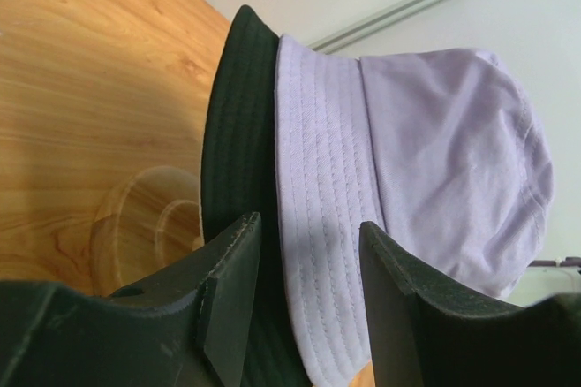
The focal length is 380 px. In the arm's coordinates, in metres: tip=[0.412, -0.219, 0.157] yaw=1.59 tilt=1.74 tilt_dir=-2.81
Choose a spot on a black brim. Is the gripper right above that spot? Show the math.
Black brim: pixel (237, 162)
Going straight down, the gripper lands at: (309, 226)
Gap right in the picture ≈ -0.033 m
Gap up in the picture ≈ 0.011 m
Picture right, in the arm's axes = (cos(yaw), sin(yaw)) = (cos(1.59), sin(1.59)) = (-0.019, 1.000)
Picture up, in the arm's axes = (-sin(yaw), cos(yaw)) = (-1.000, -0.019)
Move = gap right × picture right + gap up × picture up = -0.033 × (-0.019, 1.000) + 0.011 × (-1.000, -0.019) = (-0.010, -0.033) m
New position = tip + move = (0.412, -0.219) + (-0.010, -0.033) = (0.402, -0.252) m
Distance to move = √((-0.010)² + (-0.033)²) = 0.034 m
Lined up (within 0.02 m)? 0.034 ≥ 0.02, so no
